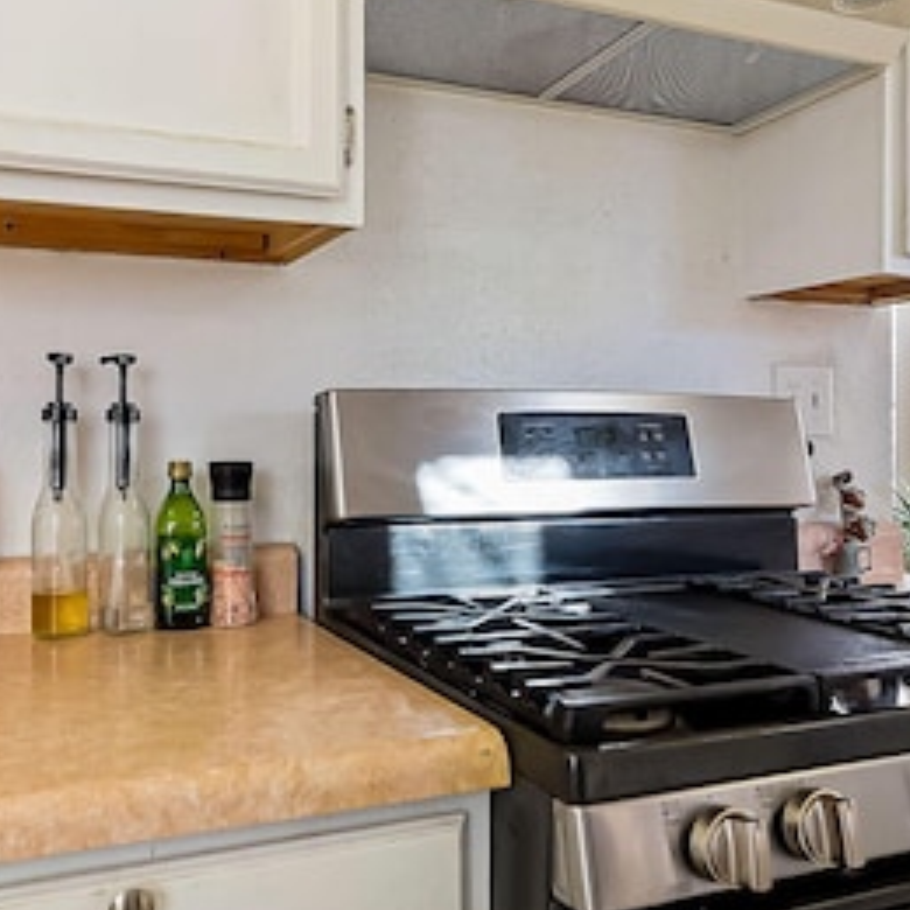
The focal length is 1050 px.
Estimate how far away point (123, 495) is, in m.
1.326
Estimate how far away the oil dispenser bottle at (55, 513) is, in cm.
129.7
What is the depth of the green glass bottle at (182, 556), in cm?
132.6
